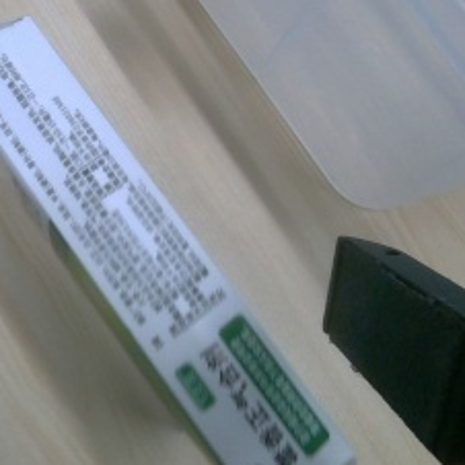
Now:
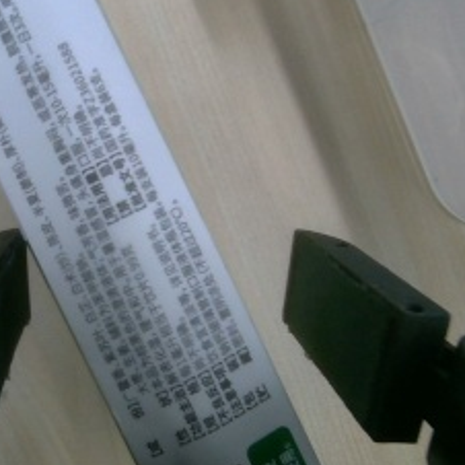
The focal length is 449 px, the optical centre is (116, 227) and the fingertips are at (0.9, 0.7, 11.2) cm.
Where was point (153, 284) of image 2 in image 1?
[136, 231]
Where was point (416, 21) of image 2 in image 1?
[288, 69]
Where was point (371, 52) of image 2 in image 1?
[264, 96]
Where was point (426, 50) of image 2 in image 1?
[301, 88]
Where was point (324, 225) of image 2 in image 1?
[259, 227]
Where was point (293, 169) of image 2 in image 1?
[226, 188]
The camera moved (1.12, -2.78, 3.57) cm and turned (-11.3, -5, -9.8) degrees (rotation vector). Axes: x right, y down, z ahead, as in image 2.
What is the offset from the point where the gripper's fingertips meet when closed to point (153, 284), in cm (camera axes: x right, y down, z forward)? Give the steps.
In image 1: (136, 231)
Lens distortion: small
Without the rotation = (136, 231) rotated by (11.3, 5, 9.8) degrees = (183, 148)
Disparity in y = 148 - 284 = -136 px
Pixels from centre = 148 - 227 = -79 px
Depth = (focal length * move down - pixels from centre * move ahead) / disparity = (449 * (-2.78) - (-79) * 3.57) / (-136) = (-1248.22 - (-282.03)) / (-136) = -966.19 / (-136) = 7.1 cm
Right of the camera = (x - centre x) * depth / focal length = (153 - 116) * 7.1 / 449 = 0.6 cm
Down from the camera = (y - centre y) * depth / focal length = (284 - 227) * 7.1 / 449 = 0.9 cm
From the fingertips = (right, down, depth) - fingertips = (0.6, 0.9, 7.1) - (0.9, 0.7, 11.2) = (-0.3, 0.2, -4.1) cm
Is that point where the fingertips would close? maybe
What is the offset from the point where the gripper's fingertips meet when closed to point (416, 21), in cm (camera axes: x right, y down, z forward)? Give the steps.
In image 1: (288, 69)
Lens distortion: small
Without the rotation = (288, 69) rotated by (11.3, 5, 9.8) degrees = (389, -8)
Disparity in y = -8 - 21 = -29 px
Pixels from centre = -8 - 227 = -235 px
Depth = (focal length * move down - pixels from centre * move ahead) / disparity = (449 * (-2.78) - (-235) * 3.57) / (-29) = (-1248.22 - (-838.95)) / (-29) = -409.27 / (-29) = 14.1 cm
Right of the camera = (x - centre x) * depth / focal length = (416 - 116) * 14.1 / 449 = 9.4 cm
Down from the camera = (y - centre y) * depth / focal length = (21 - 227) * 14.1 / 449 = -6.5 cm
From the fingertips = (right, down, depth) - fingertips = (9.4, -6.5, 14.1) - (0.9, 0.7, 11.2) = (8.5, -7.2, 2.9) cm
Is that point where the fingertips would close? no
